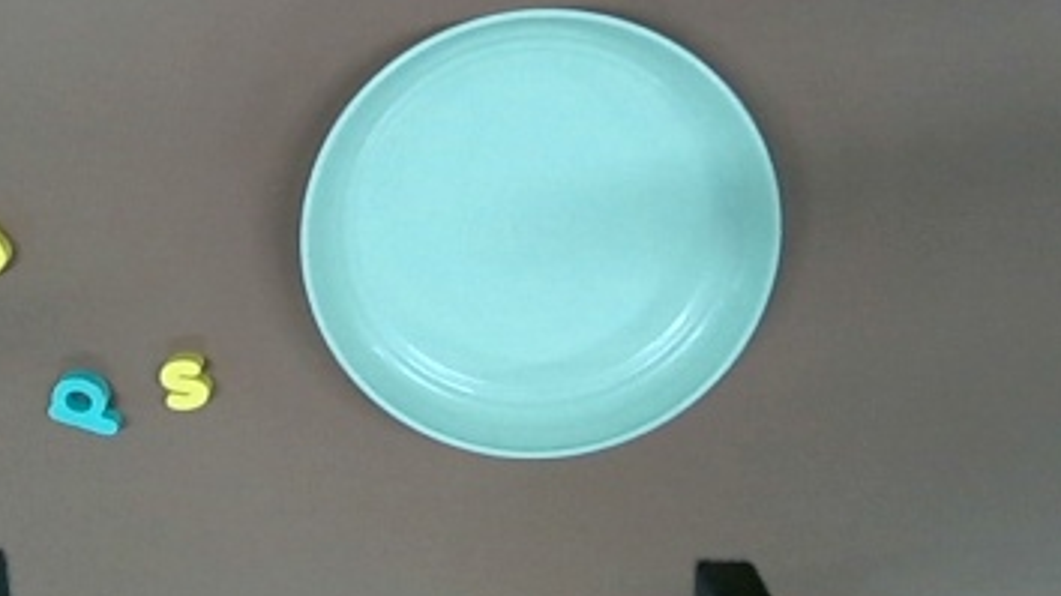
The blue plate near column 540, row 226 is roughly 19.5 centimeters across.
